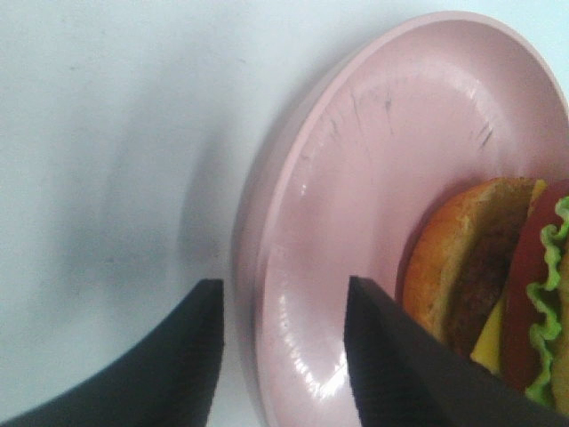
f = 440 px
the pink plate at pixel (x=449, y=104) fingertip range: 14.0 cm
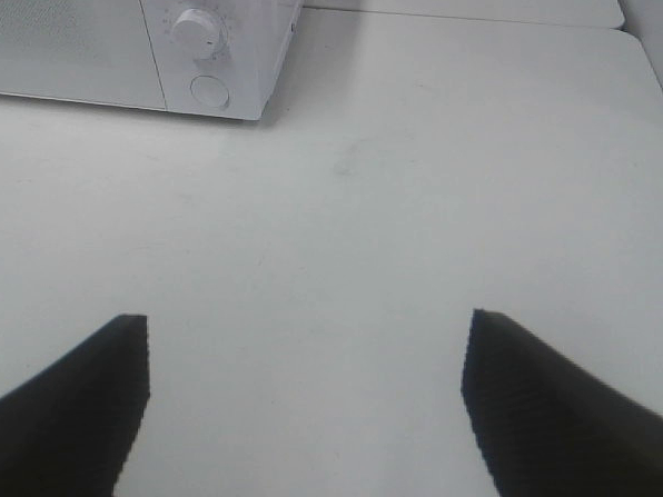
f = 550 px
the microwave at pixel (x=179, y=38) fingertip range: 39.3 cm
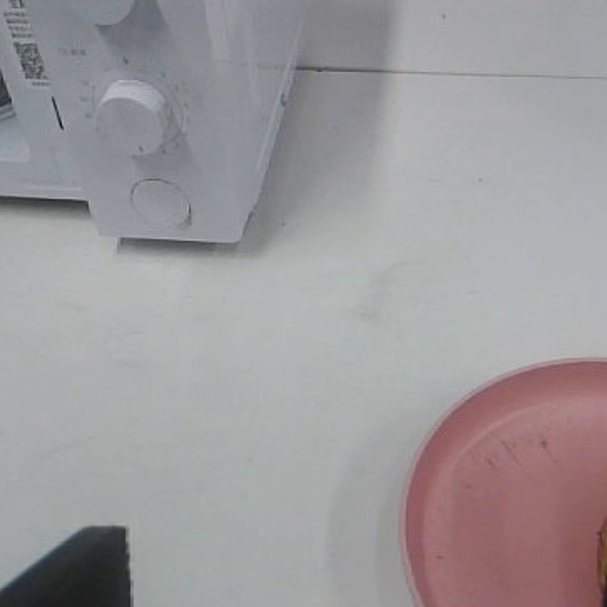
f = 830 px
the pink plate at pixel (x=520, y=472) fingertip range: 31.6 cm
